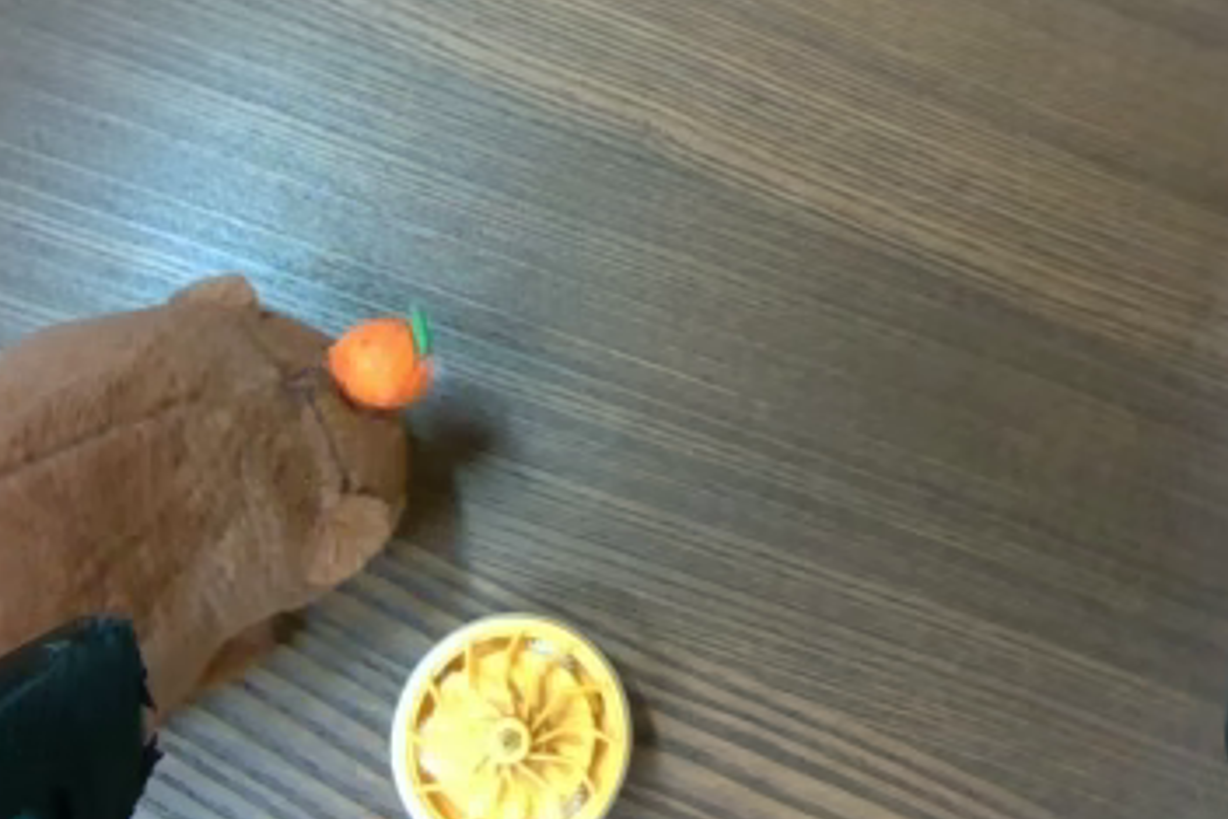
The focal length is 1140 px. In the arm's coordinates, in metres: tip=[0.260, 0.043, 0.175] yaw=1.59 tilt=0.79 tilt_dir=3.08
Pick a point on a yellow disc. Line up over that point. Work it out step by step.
Yellow disc: at (509, 736)
Going straight down, the gripper lands at: (625, 667)
Error right in the image ≈ -0.025 m
Error up in the image ≈ -0.015 m
Image right, in the arm's axes = (cos(yaw), sin(yaw)) = (cos(1.59), sin(1.59)) = (-0.019, 1.000)
Image up, in the arm's axes = (-sin(yaw), cos(yaw)) = (-1.000, -0.019)
Move = error right × image right + error up × image up = -0.025 × (-0.019, 1.000) + (-0.015) × (-1.000, -0.019) = (0.015, -0.025) m
Goal = tip + move = (0.260, 0.043) + (0.015, -0.025) = (0.275, 0.018) m
Distance to move = √(0.015² + (-0.025)²) = 0.029 m
Lined up before moving (within 0.02 m)? 0.029 ≥ 0.02, so no
